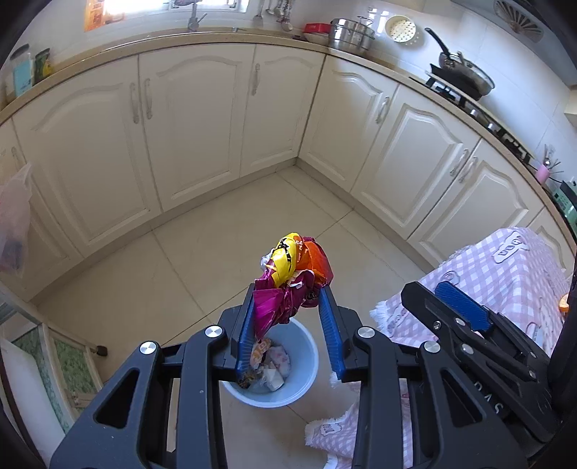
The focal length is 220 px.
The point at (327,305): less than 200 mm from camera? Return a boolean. True
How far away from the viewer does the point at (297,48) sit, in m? Approx. 0.700 m
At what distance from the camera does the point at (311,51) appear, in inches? Approx. 29.6 in
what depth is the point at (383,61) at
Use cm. Approx. 104.1 cm
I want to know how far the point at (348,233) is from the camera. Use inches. Approx. 43.7 in
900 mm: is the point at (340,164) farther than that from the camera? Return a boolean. True
